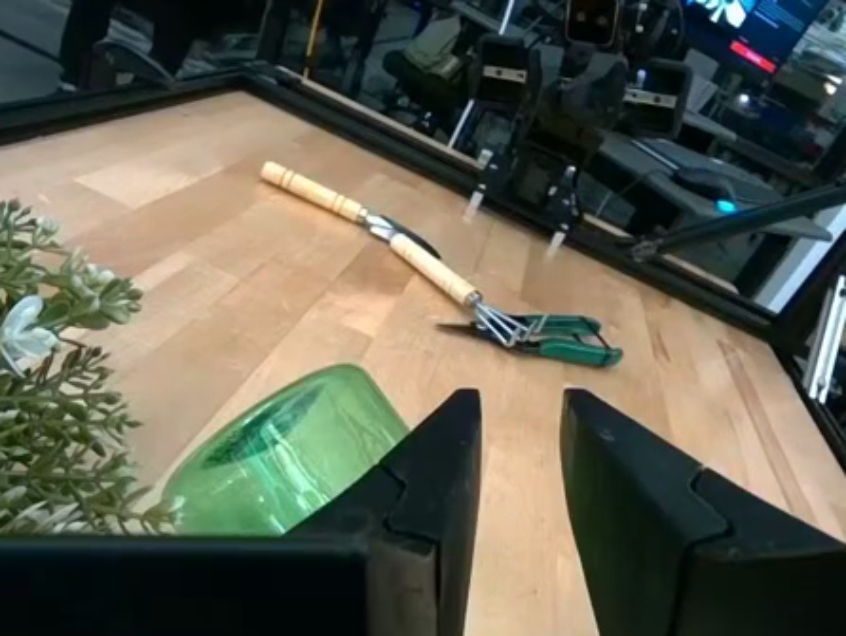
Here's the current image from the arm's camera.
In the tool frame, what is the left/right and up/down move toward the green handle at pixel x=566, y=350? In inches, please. 2.9 right, 5.8 down
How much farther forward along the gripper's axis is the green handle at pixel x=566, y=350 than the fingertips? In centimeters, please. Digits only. 36.0
